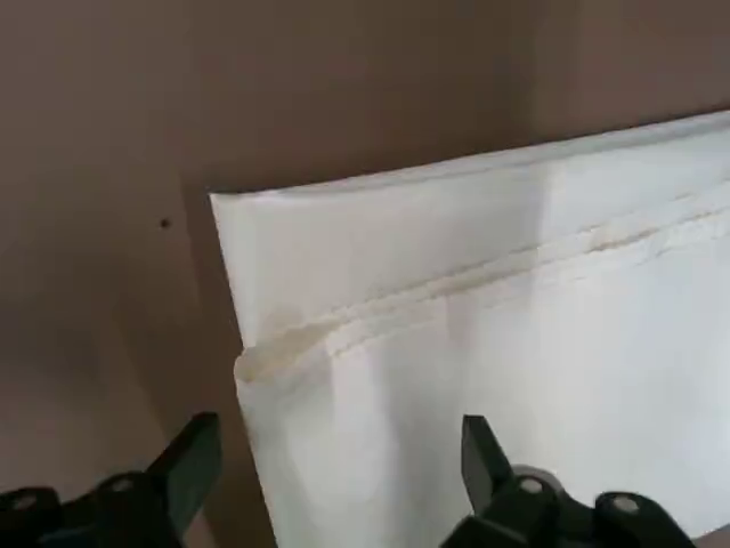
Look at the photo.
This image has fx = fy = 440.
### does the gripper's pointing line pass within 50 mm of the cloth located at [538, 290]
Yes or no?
No.

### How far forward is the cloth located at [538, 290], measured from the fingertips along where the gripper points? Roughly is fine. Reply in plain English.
Around 64 mm forward.

